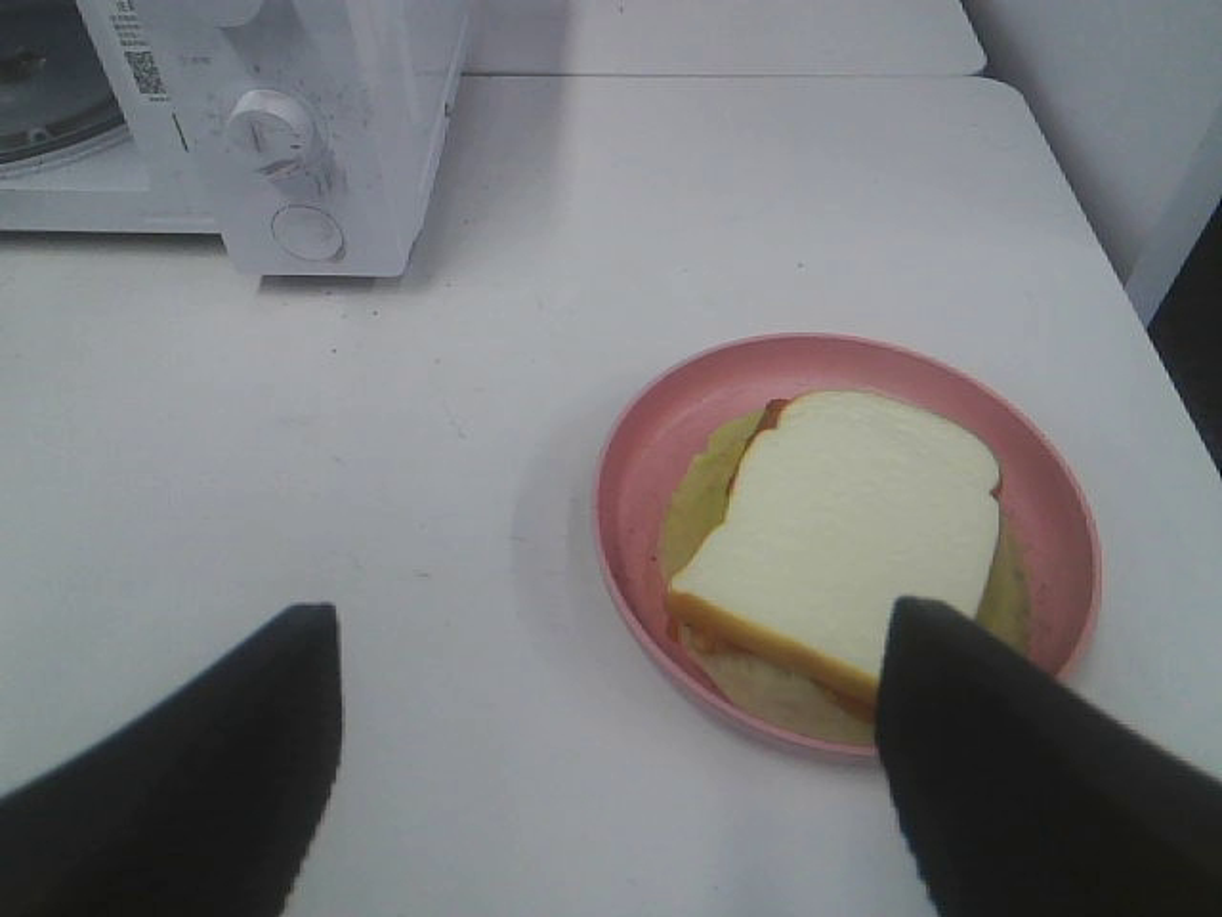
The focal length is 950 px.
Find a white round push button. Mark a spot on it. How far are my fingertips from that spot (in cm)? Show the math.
Where the fingertips would meet: pixel (612, 669), depth ≈ 12.0 cm
White round push button: pixel (308, 234), depth ≈ 50.0 cm
Forward = object depth - fingertip depth = 50.0 - 12.0 = 38.0 cm
Right of the fingertips ≈ -15.8 cm
Down from the fingertips ≈ -12.9 cm
Distance = √(forward² + right² + down²) = √(38.0² + (-15.8)² + (-12.9)²) = 43.1 cm
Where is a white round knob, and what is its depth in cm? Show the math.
Pixel: (270, 125)
Edges: (249, 157), (299, 102)
Size in the image = √((299 - 249)² + (157 - 102)²) = 74 px
Real size ≈ 3.5 cm
Distance from the camera = focal length × real size / size in the image = 950 × 3.5 / 74 = 44.9 cm
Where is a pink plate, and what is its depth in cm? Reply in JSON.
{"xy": [722, 383], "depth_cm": 46.5}
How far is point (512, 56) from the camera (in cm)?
71.2
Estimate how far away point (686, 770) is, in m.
0.356
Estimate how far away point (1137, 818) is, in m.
0.072
